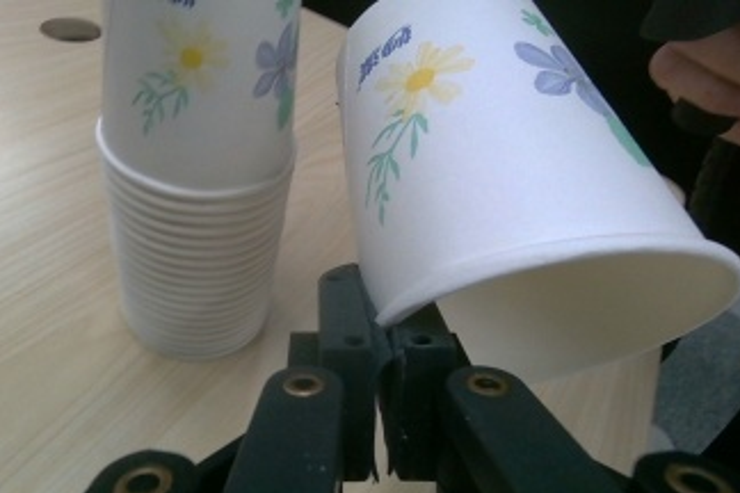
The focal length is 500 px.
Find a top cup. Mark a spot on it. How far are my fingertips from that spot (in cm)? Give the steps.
Where the fingertips would meet: pixel (362, 307), depth ≈ 11.4 cm
Top cup: pixel (199, 53), depth ≈ 13.6 cm
Ahead = object depth − fingertip depth = 13.6 − 11.4 = 2.2 cm
Right of the fingertips ≈ -4.3 cm
Down from the fingertips ≈ -6.8 cm
Total distance = √(ahead² + right² + down²) = √(2.2² + (-4.3)² + (-6.8)²) = 8.3 cm
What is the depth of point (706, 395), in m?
1.18
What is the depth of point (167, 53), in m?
0.14
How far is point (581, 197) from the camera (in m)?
0.08
